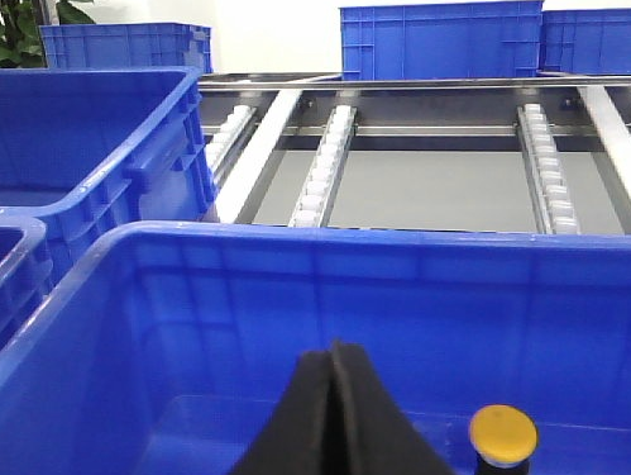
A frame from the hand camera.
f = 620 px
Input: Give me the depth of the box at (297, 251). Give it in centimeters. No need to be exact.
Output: 41 cm
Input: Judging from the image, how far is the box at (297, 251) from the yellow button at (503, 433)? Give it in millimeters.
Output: 167 mm
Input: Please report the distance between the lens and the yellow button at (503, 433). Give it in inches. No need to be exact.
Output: 14 in
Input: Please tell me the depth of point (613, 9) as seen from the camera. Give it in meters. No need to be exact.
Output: 1.62 m
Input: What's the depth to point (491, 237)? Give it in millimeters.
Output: 392 mm
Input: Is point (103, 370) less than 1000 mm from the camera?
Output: yes
